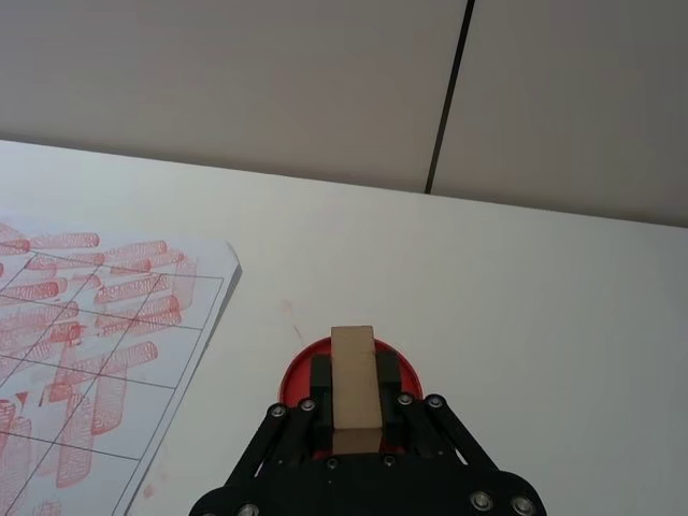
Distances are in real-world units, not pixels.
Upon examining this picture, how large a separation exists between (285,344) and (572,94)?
8.93 inches

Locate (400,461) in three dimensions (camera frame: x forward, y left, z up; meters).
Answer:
(0.110, -0.015, -0.053)

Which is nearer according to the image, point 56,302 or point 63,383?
point 63,383

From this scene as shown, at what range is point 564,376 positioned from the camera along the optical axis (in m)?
0.222

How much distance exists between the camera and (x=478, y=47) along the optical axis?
0.810ft

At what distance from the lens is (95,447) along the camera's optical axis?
0.180 meters

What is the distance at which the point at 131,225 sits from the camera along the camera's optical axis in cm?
27.5

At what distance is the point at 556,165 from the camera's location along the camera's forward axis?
290 mm

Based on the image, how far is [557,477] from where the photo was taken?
0.606 feet

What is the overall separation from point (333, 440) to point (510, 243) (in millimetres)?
193

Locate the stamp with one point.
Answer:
[353, 389]

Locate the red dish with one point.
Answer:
(296, 377)

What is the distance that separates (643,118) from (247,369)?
0.912 feet

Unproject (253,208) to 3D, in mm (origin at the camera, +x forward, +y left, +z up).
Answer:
(293, 62, 35)

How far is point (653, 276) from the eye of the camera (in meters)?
0.272

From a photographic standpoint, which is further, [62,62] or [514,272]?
[62,62]

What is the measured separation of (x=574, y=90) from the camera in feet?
0.837

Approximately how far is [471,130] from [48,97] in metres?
0.307

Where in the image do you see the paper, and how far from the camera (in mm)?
(86, 321), 223 mm

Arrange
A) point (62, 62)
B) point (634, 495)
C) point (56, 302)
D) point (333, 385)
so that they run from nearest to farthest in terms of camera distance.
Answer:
point (333, 385), point (634, 495), point (56, 302), point (62, 62)
